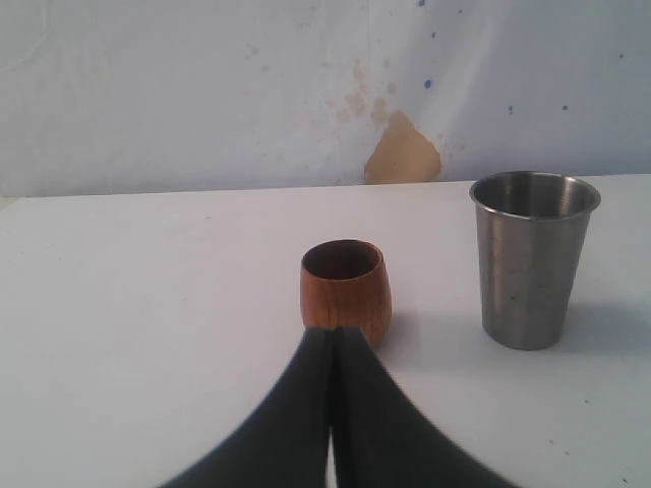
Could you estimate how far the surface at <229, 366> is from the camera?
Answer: 41.5 cm.
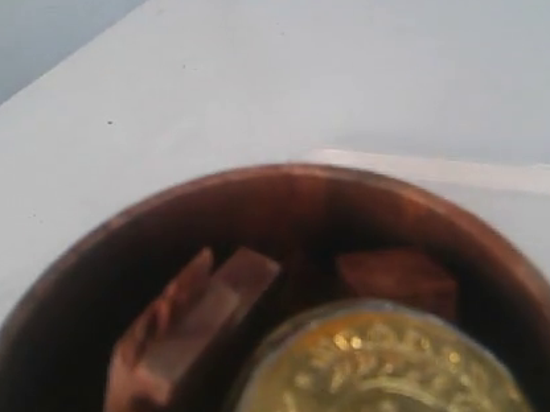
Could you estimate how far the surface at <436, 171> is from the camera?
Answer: 41.5 cm.
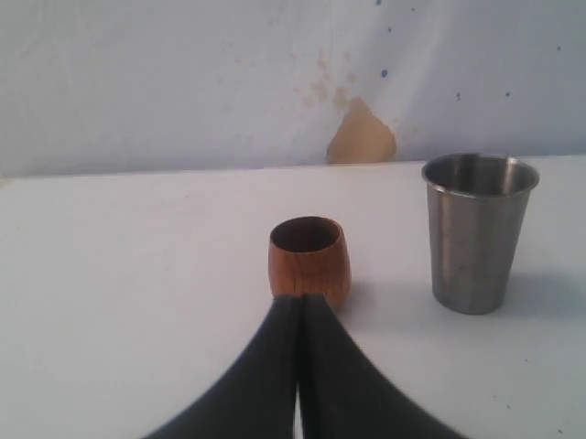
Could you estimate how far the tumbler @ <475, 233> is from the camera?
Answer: 35.2 cm.
